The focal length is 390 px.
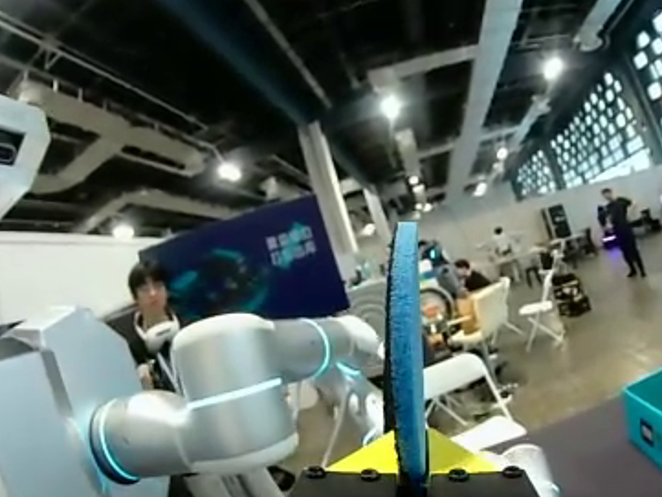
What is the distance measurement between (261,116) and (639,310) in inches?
239.79

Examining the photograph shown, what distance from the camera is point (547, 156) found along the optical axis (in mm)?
6692

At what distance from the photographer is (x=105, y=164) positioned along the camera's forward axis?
16.806 feet

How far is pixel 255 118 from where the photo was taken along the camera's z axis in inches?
241.11

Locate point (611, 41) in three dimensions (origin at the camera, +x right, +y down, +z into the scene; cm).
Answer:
(528.7, -450.1, 547.9)

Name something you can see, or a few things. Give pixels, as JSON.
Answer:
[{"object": "insole", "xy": [406, 334]}]

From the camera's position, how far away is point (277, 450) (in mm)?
394

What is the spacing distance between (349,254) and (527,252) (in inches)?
119.49

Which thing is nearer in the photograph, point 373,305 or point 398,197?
point 373,305

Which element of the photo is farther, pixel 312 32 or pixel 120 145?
pixel 120 145

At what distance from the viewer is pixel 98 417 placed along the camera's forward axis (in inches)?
17.43

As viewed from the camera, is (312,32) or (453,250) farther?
(453,250)

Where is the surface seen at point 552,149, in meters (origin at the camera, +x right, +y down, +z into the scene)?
(4.371, -2.148, 6.744)

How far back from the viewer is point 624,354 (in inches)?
97.37

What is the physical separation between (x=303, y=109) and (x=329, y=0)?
6.298 feet

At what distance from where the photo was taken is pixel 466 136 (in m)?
6.720

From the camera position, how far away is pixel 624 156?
5.842 meters

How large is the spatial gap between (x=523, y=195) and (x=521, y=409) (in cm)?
528.5
